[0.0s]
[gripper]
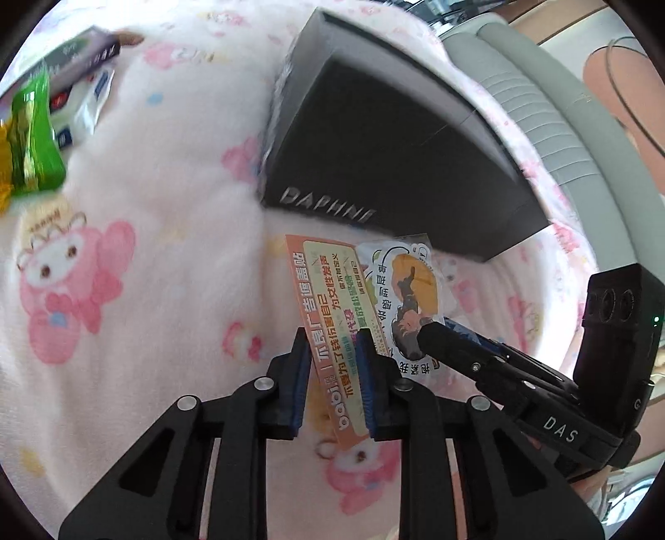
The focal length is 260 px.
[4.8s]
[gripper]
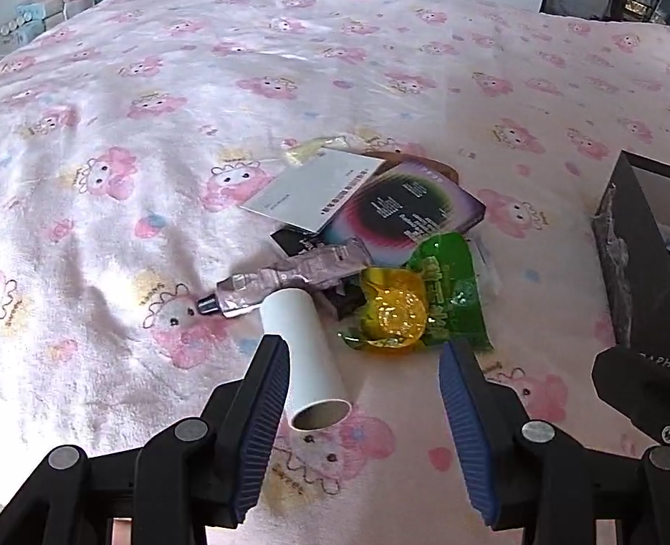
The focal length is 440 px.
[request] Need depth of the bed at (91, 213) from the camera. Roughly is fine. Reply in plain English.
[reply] The bed at (91, 213) has a depth from the camera of 39 centimetres.
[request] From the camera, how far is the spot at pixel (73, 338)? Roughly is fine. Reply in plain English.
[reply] The scene depth at the spot at pixel (73, 338) is 30 centimetres.
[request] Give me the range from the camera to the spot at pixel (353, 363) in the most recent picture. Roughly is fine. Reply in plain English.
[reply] The spot at pixel (353, 363) in the most recent picture is at a depth of 33 centimetres.
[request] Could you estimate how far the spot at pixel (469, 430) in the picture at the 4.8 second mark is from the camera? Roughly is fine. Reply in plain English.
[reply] By my estimate, the spot at pixel (469, 430) in the picture at the 4.8 second mark is 9 centimetres from the camera.
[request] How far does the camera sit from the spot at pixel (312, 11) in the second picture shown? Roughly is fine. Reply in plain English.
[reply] By my estimate, the spot at pixel (312, 11) in the second picture shown is 89 centimetres from the camera.
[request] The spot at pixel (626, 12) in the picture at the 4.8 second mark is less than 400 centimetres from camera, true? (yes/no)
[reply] yes
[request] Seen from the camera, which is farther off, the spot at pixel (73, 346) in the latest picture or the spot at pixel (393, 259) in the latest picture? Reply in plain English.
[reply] Between the spot at pixel (73, 346) in the latest picture and the spot at pixel (393, 259) in the latest picture, the more distant from the lens is the spot at pixel (393, 259) in the latest picture.
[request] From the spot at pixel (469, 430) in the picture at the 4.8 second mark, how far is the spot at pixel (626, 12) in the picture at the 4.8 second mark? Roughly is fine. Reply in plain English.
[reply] The 3D distance between the spot at pixel (469, 430) in the picture at the 4.8 second mark and the spot at pixel (626, 12) in the picture at the 4.8 second mark comes to 236 centimetres.
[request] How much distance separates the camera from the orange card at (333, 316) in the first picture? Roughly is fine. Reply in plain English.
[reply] Along the camera's viewing axis, the orange card at (333, 316) in the first picture is 13 centimetres out.
